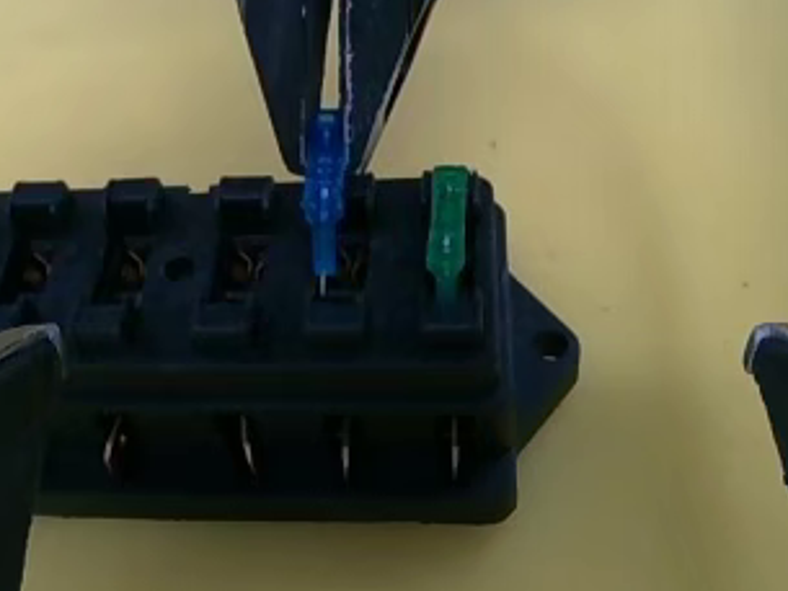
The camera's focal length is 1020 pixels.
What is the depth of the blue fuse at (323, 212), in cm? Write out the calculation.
True size ≈ 2.3 cm
Edge pixels: (319, 282), (329, 109)
Size in the image = √((329 − 319)² + (282 − 109)²) = 173 px
Distance from the camera = focal length × true size ÷ size in the image = 1020 × 2.3 ÷ 173 = 13.6 cm
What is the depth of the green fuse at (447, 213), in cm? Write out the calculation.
True size ≈ 1.8 cm
Edge pixels: (445, 297), (449, 166)
Size in the image = √((449 − 445)² + (297 − 166)²) = 131 px
Distance from the camera = focal length × true size ÷ size in the image = 1020 × 1.8 ÷ 131 = 14.0 cm
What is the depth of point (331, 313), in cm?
13.1
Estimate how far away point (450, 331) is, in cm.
12.7
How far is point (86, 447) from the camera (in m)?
0.15
